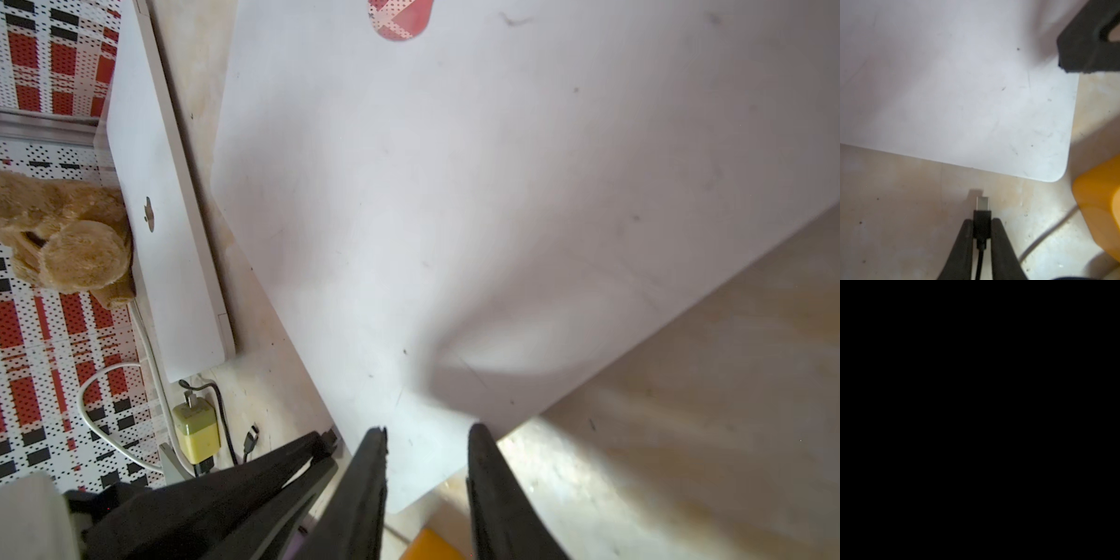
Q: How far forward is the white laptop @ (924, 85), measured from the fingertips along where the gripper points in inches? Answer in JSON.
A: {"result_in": 1.3}
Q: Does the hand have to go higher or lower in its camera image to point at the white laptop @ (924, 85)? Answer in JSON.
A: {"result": "up"}
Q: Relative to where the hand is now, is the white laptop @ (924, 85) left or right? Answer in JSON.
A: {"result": "left"}
